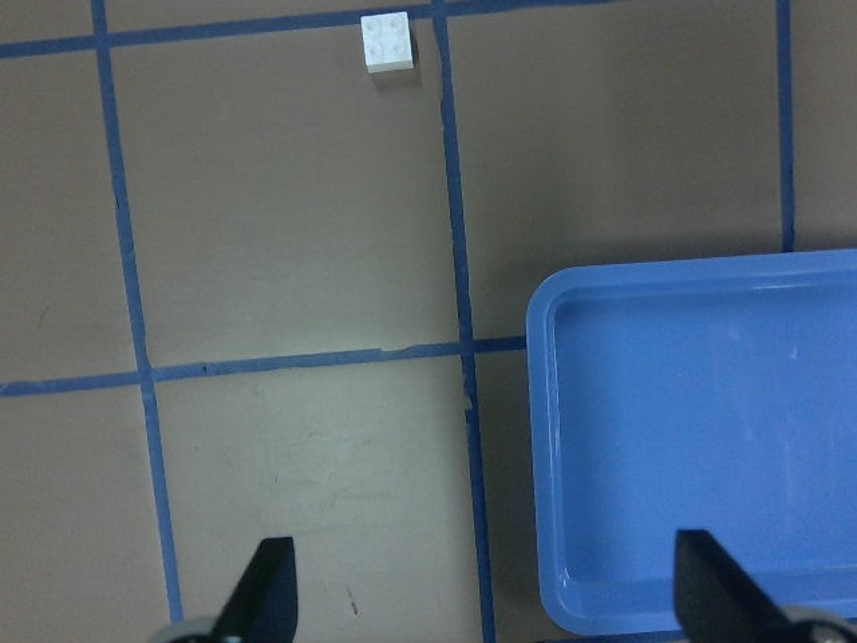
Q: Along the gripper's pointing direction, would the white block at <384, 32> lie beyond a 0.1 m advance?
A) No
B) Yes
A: B
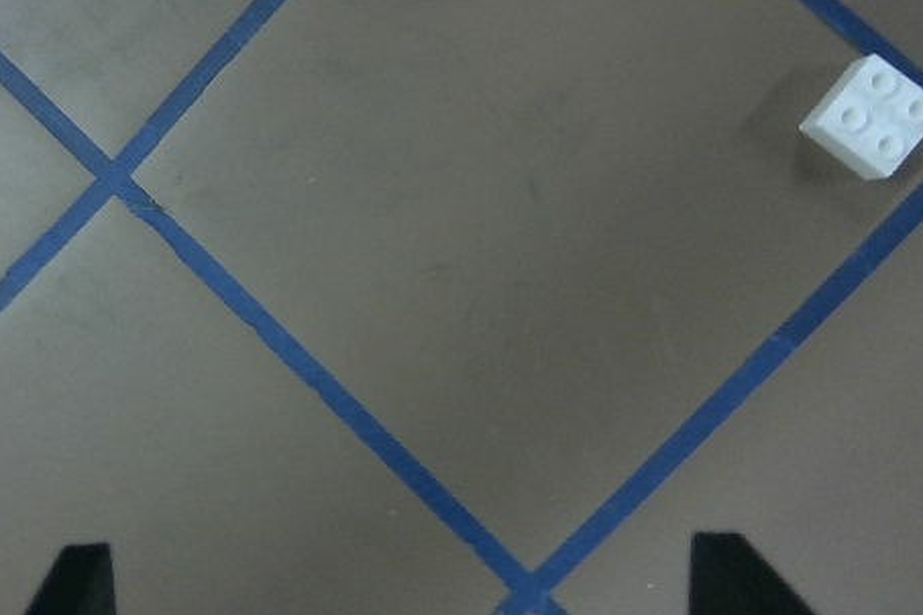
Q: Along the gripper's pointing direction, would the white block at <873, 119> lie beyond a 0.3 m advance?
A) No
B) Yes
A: A
